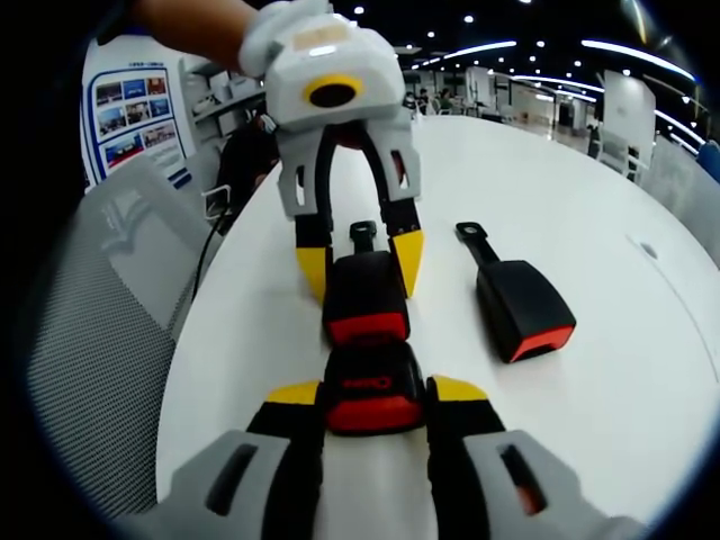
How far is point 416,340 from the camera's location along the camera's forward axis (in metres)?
0.145

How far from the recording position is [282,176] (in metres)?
0.143

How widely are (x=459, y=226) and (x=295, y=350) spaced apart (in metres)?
0.189

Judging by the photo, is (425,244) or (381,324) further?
(425,244)

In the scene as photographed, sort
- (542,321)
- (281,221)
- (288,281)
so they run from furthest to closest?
1. (281,221)
2. (288,281)
3. (542,321)

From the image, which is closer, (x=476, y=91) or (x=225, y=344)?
(x=225, y=344)

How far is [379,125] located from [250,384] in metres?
0.190

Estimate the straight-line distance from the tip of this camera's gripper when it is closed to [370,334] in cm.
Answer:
3.0

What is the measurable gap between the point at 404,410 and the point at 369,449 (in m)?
0.032

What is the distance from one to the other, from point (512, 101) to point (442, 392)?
6.842 metres

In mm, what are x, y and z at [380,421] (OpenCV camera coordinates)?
(6, 67, 95)

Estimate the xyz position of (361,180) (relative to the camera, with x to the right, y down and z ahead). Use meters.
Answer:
(-0.011, -0.159, 0.373)

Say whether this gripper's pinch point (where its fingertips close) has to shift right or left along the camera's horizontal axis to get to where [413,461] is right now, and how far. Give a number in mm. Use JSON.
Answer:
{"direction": "right", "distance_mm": 18}

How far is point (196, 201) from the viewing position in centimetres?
146.6

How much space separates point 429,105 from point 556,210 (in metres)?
6.113

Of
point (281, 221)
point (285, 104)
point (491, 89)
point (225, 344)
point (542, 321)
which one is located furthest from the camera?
point (491, 89)

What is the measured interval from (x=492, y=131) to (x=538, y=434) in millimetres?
1070

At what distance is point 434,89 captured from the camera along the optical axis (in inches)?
179.65

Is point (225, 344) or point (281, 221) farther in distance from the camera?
point (281, 221)

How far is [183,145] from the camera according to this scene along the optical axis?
4.527 ft

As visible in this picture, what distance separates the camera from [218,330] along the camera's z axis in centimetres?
17.0

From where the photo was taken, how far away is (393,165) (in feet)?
0.471

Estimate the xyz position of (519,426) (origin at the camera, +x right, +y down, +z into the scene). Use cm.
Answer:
(8.2, 8.2, 9.0)

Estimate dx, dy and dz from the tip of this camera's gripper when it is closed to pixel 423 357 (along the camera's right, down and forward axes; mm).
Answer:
(29, -13, 10)

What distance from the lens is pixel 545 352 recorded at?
0.115m

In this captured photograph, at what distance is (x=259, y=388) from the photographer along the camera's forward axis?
12.9 cm

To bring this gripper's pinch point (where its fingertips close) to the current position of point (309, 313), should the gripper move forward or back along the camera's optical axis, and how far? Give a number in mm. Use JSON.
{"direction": "forward", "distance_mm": 48}
